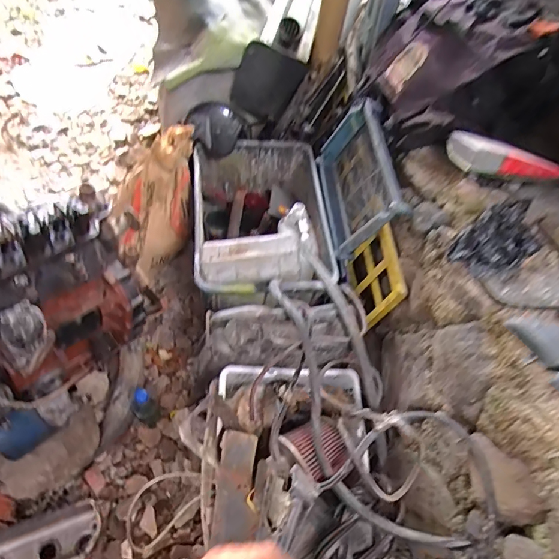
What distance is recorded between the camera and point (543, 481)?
69.5 cm

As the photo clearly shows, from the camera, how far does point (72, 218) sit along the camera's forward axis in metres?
0.927

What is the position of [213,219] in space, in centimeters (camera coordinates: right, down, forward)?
(-25.2, -22.9, 165.4)

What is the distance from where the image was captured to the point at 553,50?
1.045 metres

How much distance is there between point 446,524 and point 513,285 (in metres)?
0.508

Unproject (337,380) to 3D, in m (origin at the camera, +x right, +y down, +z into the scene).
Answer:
(0.150, 0.262, 1.120)

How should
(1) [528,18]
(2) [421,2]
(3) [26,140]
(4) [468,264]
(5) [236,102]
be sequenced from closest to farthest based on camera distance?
(4) [468,264] → (1) [528,18] → (2) [421,2] → (5) [236,102] → (3) [26,140]

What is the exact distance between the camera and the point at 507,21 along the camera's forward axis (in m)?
1.111

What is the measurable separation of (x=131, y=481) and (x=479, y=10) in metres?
1.589

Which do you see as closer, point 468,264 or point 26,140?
point 468,264

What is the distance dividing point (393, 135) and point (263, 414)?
0.831m

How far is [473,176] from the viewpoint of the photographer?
3.350ft

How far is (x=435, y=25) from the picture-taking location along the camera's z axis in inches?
46.50

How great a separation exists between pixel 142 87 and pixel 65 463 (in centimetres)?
196.0

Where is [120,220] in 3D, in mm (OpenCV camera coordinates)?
(-408, -152, 1109)

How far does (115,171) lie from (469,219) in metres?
1.518

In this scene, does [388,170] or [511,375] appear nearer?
[511,375]

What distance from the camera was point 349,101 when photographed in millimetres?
1424

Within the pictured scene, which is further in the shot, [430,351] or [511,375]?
[430,351]

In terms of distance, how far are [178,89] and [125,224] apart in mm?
637

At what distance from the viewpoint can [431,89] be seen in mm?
1159

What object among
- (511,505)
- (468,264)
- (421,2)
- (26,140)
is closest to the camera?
(511,505)

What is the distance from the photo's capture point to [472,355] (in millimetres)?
869
